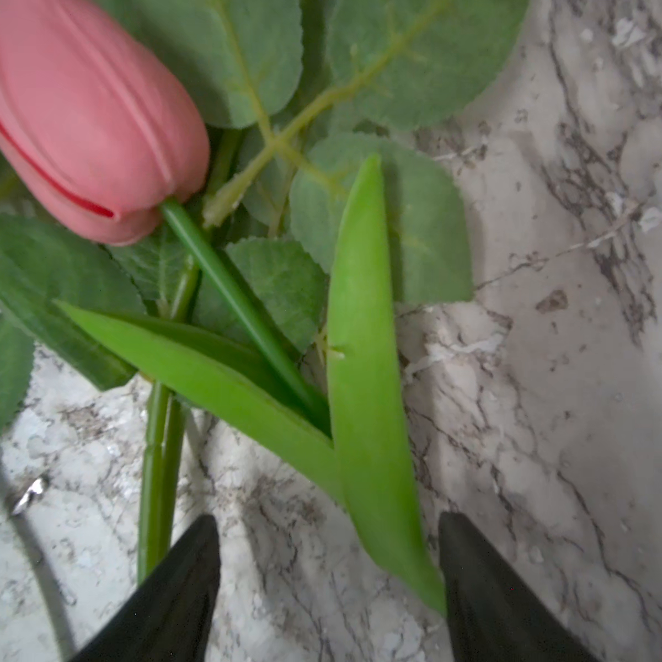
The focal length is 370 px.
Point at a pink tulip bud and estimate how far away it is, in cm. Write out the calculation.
Position in the image: (86, 113)
Endpoints: (14, 168), (147, 49)
Size in pixels = √((147 − 14)² + (168 − 49)²) = 178 px
Physical size ≈ 3.4 cm
Depth = focal length × physical size ÷ size in pixels = 370 × 3.4 ÷ 178 = 7.1 cm
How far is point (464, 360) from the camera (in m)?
0.12
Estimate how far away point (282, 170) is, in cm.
9.2
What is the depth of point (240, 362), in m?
0.09
